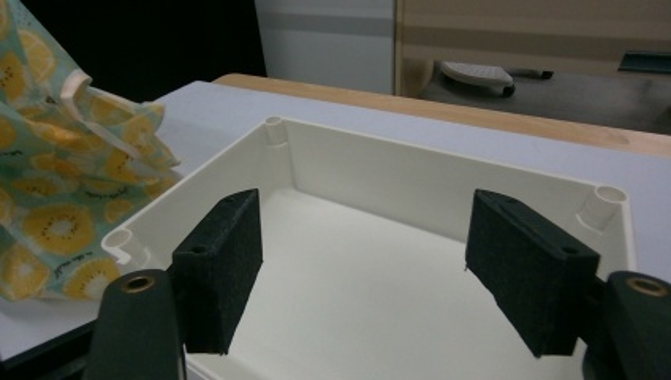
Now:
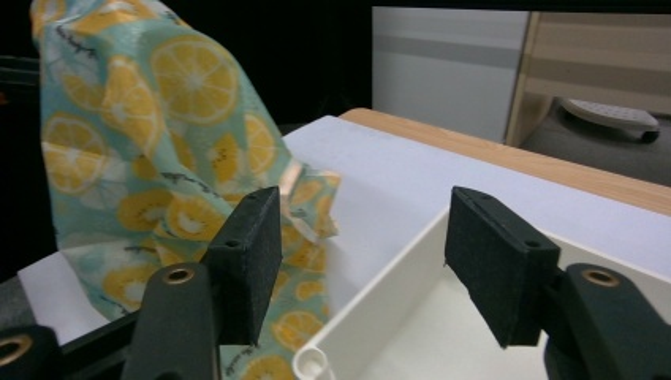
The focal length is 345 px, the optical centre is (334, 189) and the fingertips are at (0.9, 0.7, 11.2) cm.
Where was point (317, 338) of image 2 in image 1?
[128, 221]
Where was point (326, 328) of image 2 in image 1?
[140, 212]
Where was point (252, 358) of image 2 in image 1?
[83, 262]
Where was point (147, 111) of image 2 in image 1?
out of view
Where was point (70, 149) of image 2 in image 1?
out of view
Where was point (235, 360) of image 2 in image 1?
[63, 264]
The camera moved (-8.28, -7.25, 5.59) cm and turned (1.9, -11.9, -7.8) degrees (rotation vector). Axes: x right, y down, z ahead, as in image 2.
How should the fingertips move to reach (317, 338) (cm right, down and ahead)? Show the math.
In image 1: (128, 221)
Lens distortion: small
Corrected for the turn = (128, 221) rotated by (-1.9, 11.9, 7.8) degrees = (212, 208)
Shift in y = 208 - 338 = -130 px
Pixels from centre = 208 - 189 = 19 px
Depth = (focal length × move down - pixels from centre × move ahead) / shift = (345 × (-7.25) - 19 × 5.59) / (-130) = (-2501.25 - 106.21) / (-130) = -2607.46 / (-130) = 20.1 cm
Right of the camera = (x - centre x) × depth / focal length = (317 - 334) × 20.1 / 345 = -1.0 cm
Down from the camera = (y - centre y) × depth / focal length = (338 - 189) × 20.1 / 345 = 8.7 cm
From the fingertips = (right, down, depth) - fingertips = (-1.0, 8.7, 20.1) - (0.9, 0.7, 11.2) = (-1.9, 8.0, 8.9) cm
Is that point where the fingertips would close? no
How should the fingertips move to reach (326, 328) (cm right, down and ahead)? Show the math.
In image 1: (140, 212)
Lens distortion: small
Corrected for the turn = (140, 212) rotated by (-1.9, 11.9, 7.8) degrees = (223, 201)
Shift in y = 201 - 328 = -127 px
Pixels from centre = 201 - 189 = 12 px
Depth = (focal length × move down - pixels from centre × move ahead) / shift = (345 × (-7.25) - 12 × 5.59) / (-127) = (-2501.25 - 67.08) / (-127) = -2568.33 / (-127) = 20.2 cm
Right of the camera = (x - centre x) × depth / focal length = (326 - 334) × 20.2 / 345 = -0.5 cm
Down from the camera = (y - centre y) × depth / focal length = (328 - 189) × 20.2 / 345 = 8.1 cm
From the fingertips = (right, down, depth) - fingertips = (-0.5, 8.1, 20.2) - (0.9, 0.7, 11.2) = (-1.4, 7.4, 9.0) cm
Is that point where the fingertips would close? no
